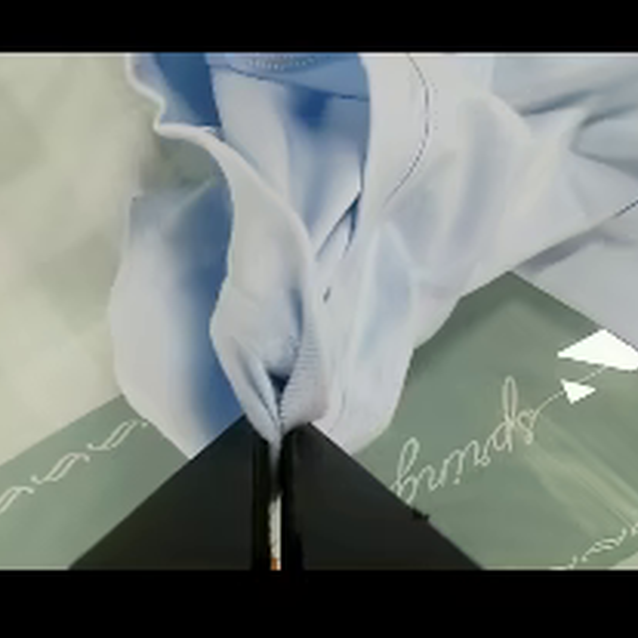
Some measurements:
Q1. Can you tell me which is farther away, the point at (10, 263) or the point at (599, 457)? Use a full sentence.
A1. Of the point at (10, 263) and the point at (599, 457), the more remote from the camera is the point at (599, 457).

Q2. I want to know how far the point at (130, 161) is from the camera. Use a full sentence.
A2. The camera's distance to the point at (130, 161) comes out to 349 mm.

Q3. What's the straight distance from the point at (599, 457) over to the point at (20, 204)? Use a full sentence.
A3. The real-world distance between the point at (599, 457) and the point at (20, 204) is approximately 357 mm.

Q4. For the log: distance between the point at (130, 161) and the point at (550, 485)? Reply in plain English.
A4. Straight-line distance, the point at (130, 161) to the point at (550, 485): 306 mm.

Q5. Depth check: is the point at (20, 204) in front of the point at (463, 516) from the camera's point of view? (yes/no)
A5. Yes.

Q6. Camera distance of the point at (550, 485)? Use a full sentence.
A6. Relative to the camera, the point at (550, 485) sits at a depth of 453 mm.

Q7. What is the distance between the camera and the point at (66, 531)? Use a full sentence.
A7. Measured from the camera, the point at (66, 531) is 396 mm away.

Q8. distance between the point at (10, 263) and the point at (463, 516)? Use a full sentence.
A8. Going straight from the point at (10, 263) to the point at (463, 516) covers 292 mm.

